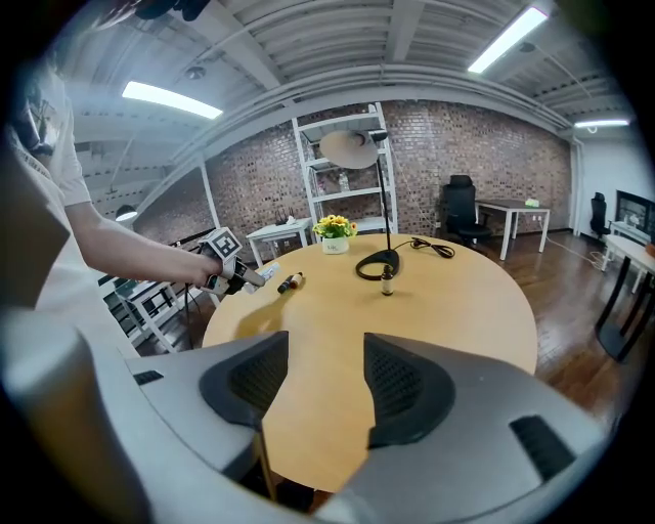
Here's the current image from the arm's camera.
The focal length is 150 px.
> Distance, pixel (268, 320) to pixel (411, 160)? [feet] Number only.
8.7
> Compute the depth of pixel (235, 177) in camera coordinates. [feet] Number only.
8.1
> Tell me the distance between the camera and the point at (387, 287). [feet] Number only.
1.2
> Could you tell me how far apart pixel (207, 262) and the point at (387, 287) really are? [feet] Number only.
1.4
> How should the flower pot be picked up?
Grip it gently by the sides of the white pot, keeping it upright and avoiding the flowers.
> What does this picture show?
A fisheye view from a gripper shows a round wooden table with a few items on it, while a person at the left reaches over it with a device on their hand.
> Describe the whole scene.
A round, light wooden table holds a black-based lamp, a pot of yellow flowers and a couple of small dark items, with two gripper jaws in the foreground. A person in a light top reaches in from the left with a device on their hand. Behind the table are a brick wall, a white shelving unit, desks and black office chairs, under bright ceiling lights.
